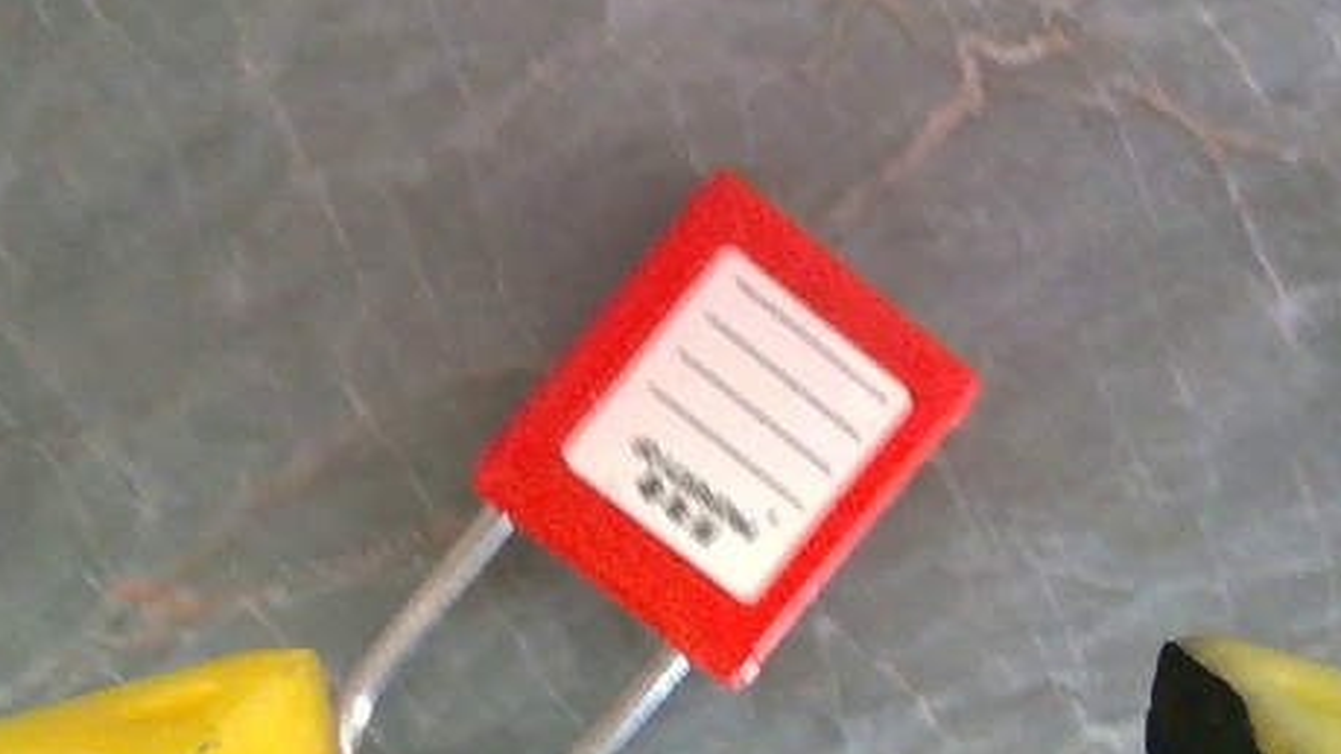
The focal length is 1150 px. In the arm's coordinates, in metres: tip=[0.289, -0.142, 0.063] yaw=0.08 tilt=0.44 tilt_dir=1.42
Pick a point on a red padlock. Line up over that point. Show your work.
Red padlock: at (731, 422)
Spot straight below the gripper: (709, 588)
Error right in the picture ≈ 0.002 m
Error up in the picture ≈ 0.018 m
Picture right, in the arm's axes = (cos(yaw), sin(yaw)) = (cos(0.08), sin(0.08)) = (0.997, 0.080)
Picture up, in the arm's axes = (-sin(yaw), cos(yaw)) = (-0.080, 0.997)
Move = error right × picture right + error up × picture up = 0.002 × (0.997, 0.080) + 0.018 × (-0.080, 0.997) = (0.001, 0.018) m
Target = tip + move = (0.289, -0.142) + (0.001, 0.018) = (0.290, -0.124) m
Length of the move = √(0.001² + 0.018²) = 0.018 m
Already lined up (within 0.02 m)? 0.018 < 0.02, so yes
